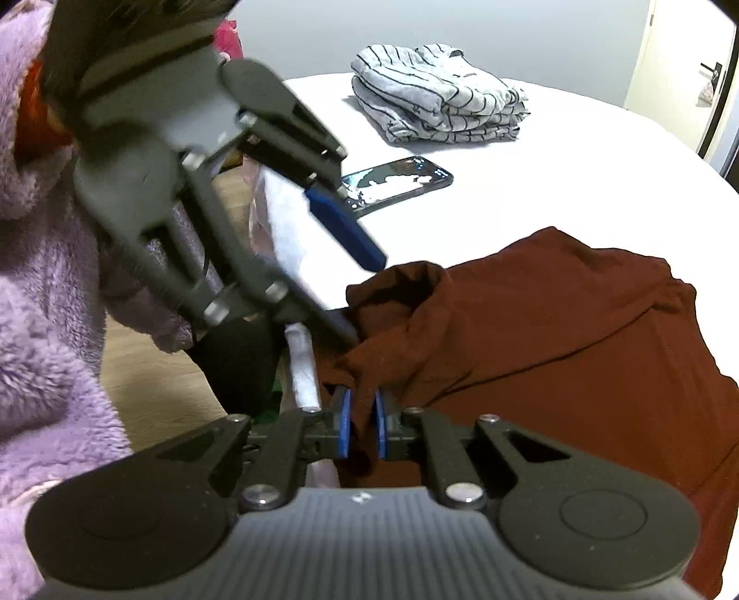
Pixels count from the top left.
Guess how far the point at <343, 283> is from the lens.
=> Roughly 288 mm from the viewpoint.
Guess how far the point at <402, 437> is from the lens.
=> Roughly 94 mm from the viewpoint.
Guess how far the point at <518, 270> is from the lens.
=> Roughly 286 mm from the viewpoint.
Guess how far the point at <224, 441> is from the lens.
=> Roughly 74 mm from the viewpoint.
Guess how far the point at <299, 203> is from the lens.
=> Roughly 362 mm from the viewpoint.
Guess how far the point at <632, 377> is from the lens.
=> Roughly 217 mm from the viewpoint.
